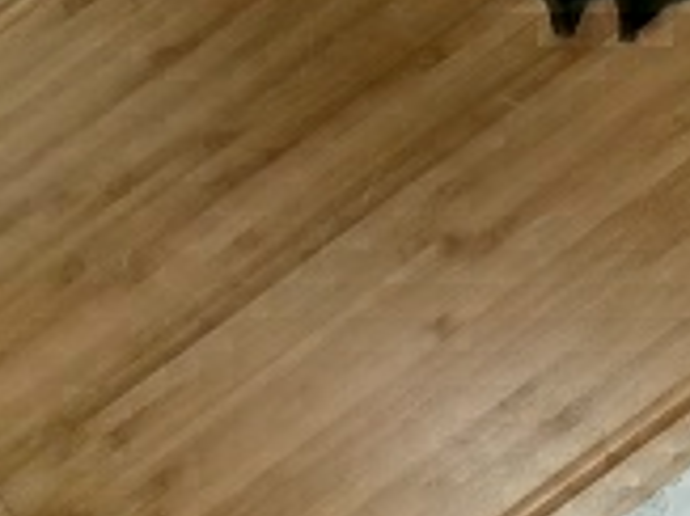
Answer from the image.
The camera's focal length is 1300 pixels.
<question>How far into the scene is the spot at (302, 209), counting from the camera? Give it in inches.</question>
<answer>18.3</answer>
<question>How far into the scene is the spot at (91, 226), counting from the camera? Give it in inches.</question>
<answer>18.4</answer>
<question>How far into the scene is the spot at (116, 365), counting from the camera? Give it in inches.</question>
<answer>18.3</answer>
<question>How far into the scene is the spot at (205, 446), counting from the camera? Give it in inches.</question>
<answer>18.1</answer>
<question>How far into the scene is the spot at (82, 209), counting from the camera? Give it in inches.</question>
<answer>18.5</answer>
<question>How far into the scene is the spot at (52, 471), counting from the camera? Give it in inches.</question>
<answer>18.2</answer>
